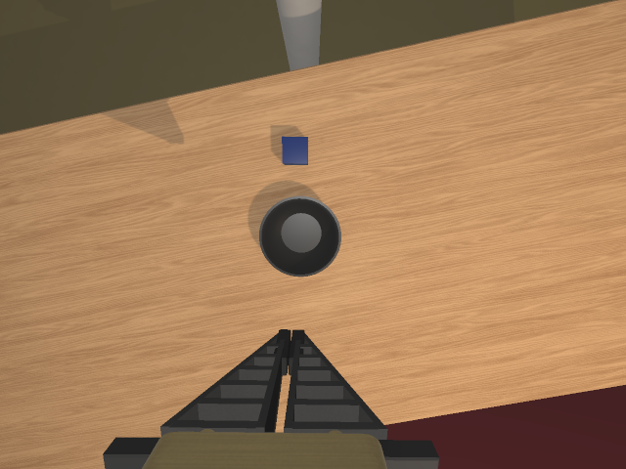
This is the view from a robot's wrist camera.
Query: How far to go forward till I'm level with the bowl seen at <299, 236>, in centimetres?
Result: Something like 22.6 centimetres.
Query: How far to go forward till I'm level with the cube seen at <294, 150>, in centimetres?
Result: Something like 20.0 centimetres.
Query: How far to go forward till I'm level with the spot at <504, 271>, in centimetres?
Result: Something like 22.9 centimetres.
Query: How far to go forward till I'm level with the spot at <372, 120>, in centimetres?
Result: Something like 23.0 centimetres.
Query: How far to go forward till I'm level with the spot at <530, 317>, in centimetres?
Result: Something like 22.8 centimetres.
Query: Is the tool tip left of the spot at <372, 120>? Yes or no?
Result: Yes
